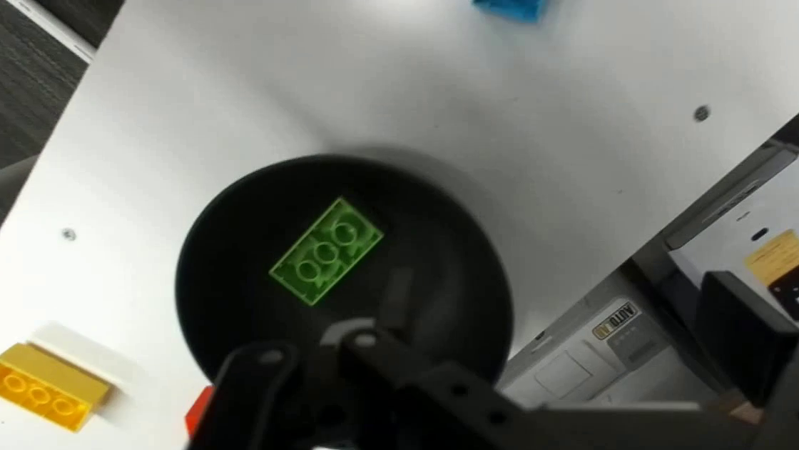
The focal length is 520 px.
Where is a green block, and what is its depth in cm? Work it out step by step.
Position in the image: (327, 251)
Opposite edges: (289, 291), (362, 215)
Size in pixels = √((362 − 289)² + (291 − 215)²) = 105 px
Actual size ≈ 5.9 cm
Distance from the camera = focal length × actual size ÷ size in pixels = 520 × 5.9 ÷ 105 = 29.2 cm
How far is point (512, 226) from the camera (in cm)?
31.0
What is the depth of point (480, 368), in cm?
29.3
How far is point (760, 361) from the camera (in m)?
0.129
